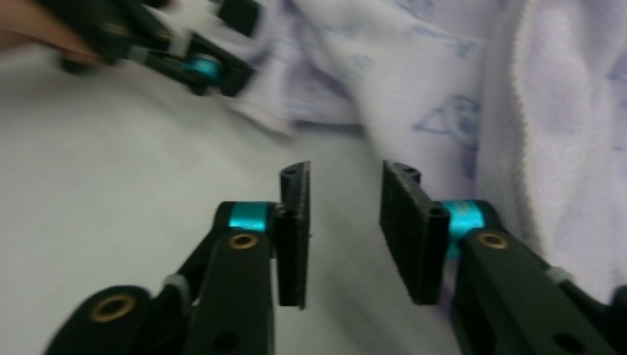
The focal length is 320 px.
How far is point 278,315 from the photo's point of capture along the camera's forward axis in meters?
0.13

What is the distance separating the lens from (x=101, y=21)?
0.15 metres

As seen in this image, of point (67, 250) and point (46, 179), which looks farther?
point (46, 179)

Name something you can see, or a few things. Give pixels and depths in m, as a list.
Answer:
- towel (444, 89): 0.130 m

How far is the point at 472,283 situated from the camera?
6.2cm

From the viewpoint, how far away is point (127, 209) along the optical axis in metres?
0.17

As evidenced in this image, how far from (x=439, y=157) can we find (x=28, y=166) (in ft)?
0.73

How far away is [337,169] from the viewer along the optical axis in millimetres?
172

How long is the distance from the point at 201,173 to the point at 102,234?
0.184ft

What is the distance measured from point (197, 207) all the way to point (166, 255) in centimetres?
2.7

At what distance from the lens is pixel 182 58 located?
0.17 m

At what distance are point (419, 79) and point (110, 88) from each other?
20.7cm

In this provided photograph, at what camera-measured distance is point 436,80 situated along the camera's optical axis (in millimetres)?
133

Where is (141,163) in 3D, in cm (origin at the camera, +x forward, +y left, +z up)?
(18.3, 9.8, 0.8)

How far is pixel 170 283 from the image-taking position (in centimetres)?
6.4

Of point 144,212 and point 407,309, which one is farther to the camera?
point 144,212

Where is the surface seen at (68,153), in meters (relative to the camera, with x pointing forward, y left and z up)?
(0.191, 0.146, 0.014)

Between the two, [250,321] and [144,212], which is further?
[144,212]
